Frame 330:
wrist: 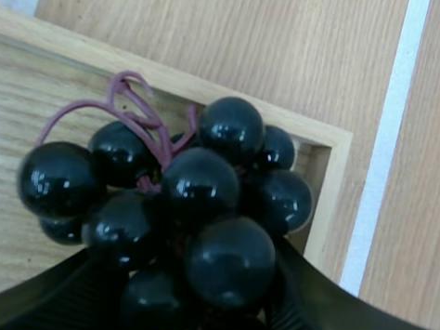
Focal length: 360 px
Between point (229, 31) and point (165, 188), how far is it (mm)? 84 millimeters.
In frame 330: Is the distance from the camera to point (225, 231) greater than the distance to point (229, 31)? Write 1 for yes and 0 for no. 0
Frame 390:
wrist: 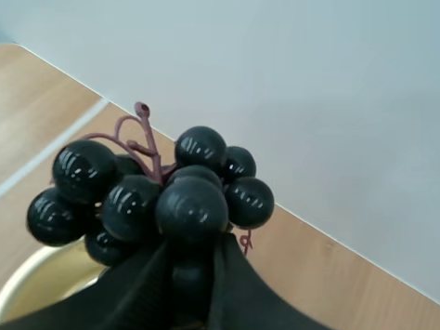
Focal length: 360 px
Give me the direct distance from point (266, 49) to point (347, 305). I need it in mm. 262 millimeters.
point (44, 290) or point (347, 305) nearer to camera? Point (44, 290).
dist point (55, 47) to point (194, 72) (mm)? 255 millimeters.
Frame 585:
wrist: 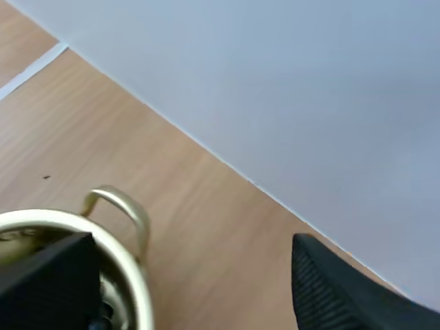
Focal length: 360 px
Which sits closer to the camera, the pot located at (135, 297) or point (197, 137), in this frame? The pot located at (135, 297).
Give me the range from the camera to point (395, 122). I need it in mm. 166 millimeters.
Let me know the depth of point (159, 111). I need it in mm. 369 millimeters.
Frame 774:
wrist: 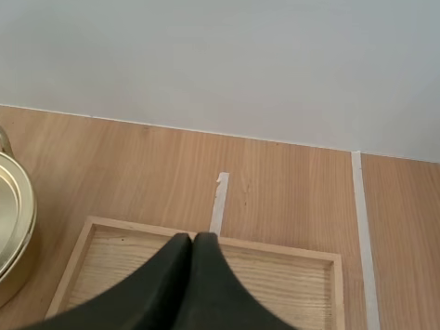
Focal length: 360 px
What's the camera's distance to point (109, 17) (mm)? 348 millimeters.
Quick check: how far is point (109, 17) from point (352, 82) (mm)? 253 millimeters.
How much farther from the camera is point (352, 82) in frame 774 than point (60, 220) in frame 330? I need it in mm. 273 millimeters.
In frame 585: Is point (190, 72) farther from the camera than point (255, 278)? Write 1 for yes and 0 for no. 0
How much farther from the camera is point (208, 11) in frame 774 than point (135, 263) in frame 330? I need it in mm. 237 millimeters.
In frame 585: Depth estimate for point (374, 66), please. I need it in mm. 150 millimeters.
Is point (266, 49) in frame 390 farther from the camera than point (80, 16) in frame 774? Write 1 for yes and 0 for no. 0
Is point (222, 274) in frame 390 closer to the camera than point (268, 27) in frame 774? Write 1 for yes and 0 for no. 1
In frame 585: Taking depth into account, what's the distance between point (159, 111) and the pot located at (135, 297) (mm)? 196 millimeters.
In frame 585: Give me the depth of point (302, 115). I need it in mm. 211 millimeters.
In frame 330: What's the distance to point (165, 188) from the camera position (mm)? 90 millimeters.
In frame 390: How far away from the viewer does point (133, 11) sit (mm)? 314 millimeters.
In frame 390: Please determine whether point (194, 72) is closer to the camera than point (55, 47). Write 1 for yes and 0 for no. 1
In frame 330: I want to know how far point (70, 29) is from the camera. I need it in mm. 131 millimeters.
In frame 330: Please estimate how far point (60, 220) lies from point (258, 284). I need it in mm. 53 millimeters.
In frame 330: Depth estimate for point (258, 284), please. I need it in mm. 82 millimeters.
